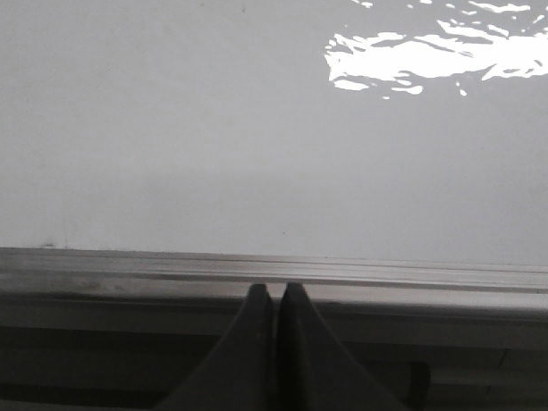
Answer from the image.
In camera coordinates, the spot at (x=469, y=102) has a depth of 19.0 centimeters.
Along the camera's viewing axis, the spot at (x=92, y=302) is 18.4 centimeters out.
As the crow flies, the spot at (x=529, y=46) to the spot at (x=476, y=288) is 10.8 centimeters.
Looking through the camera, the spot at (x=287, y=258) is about 18.7 centimeters away.
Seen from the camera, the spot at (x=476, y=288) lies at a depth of 18.0 centimeters.
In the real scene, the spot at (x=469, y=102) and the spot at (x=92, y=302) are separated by 18.0 centimeters, point to point.
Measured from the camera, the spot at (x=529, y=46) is 19.1 centimeters away.
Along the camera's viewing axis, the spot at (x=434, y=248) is 18.3 centimeters out.
